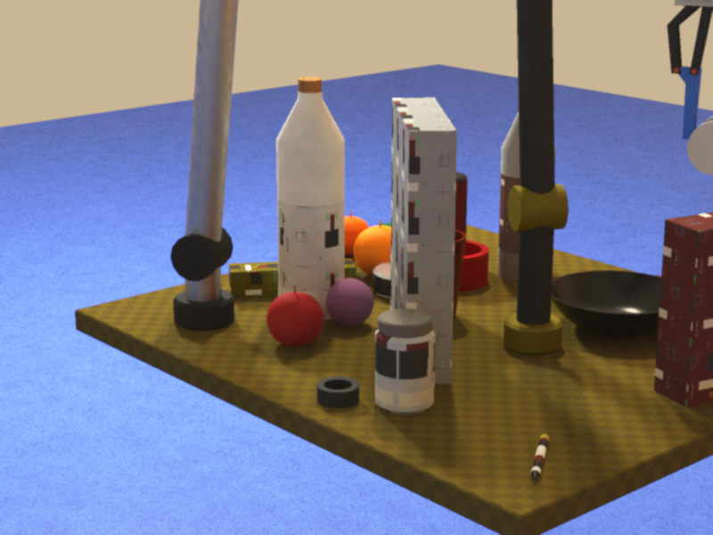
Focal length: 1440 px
estimated 3D distance, the pen at (539,456) to the jar at (405,361):
0.19 m
camera-to-ball at (349,302) distance:
1.83 m
nearer to lens (the jar at (405,361) / pixel (654,277)):
the jar at (405,361)
range offset pixel (83,195) behind pixel (698,346):
3.62 m
distance from camera to the pen at (539,456):
1.45 m
range pixel (654,277) to the ball at (349,302):
0.41 m
pixel (671,328) distance from lens:
1.61 m
